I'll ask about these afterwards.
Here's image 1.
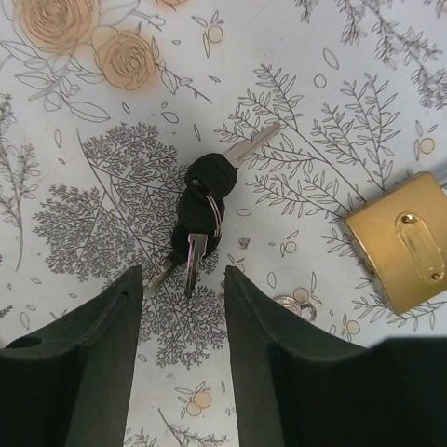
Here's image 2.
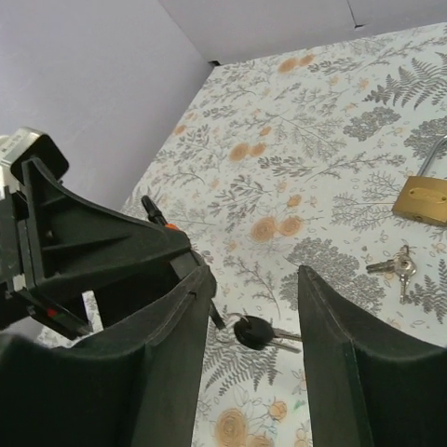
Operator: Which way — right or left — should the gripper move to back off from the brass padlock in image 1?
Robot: left
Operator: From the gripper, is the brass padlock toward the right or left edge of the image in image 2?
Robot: right
